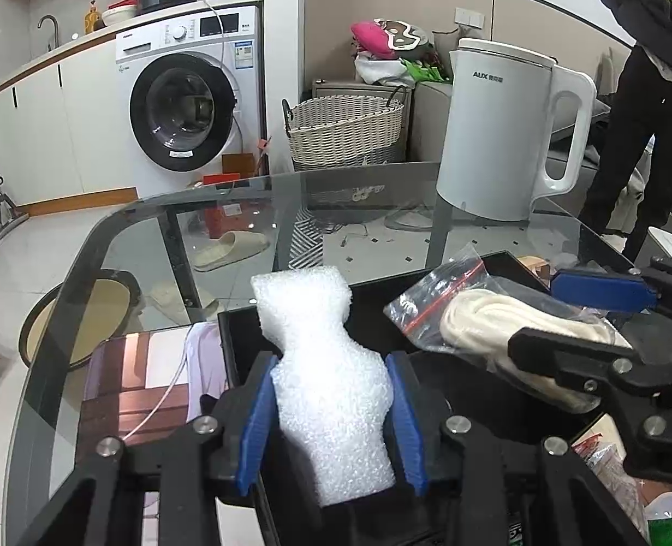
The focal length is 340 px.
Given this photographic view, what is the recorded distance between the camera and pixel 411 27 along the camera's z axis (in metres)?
1.306

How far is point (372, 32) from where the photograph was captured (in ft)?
3.989

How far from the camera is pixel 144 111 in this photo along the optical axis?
1.065m

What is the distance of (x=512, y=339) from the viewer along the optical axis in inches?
4.72

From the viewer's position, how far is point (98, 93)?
1062 mm

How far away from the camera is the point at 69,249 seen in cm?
114.5

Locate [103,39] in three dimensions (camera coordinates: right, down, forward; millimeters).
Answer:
(-993, -1005, 905)

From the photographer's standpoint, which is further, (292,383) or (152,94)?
(152,94)

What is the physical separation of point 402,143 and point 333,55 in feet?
2.220

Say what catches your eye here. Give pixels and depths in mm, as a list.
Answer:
- white kettle (505, 129): 335 mm

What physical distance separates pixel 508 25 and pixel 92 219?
8.205 ft

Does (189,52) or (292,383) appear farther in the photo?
(189,52)

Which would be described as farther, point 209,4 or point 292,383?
point 209,4

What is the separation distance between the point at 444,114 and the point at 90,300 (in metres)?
1.213

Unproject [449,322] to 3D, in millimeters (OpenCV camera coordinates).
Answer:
(51, 22, 145)

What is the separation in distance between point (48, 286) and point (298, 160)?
108.9 centimetres

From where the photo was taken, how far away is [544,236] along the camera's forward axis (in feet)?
1.217

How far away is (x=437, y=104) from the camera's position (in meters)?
1.136
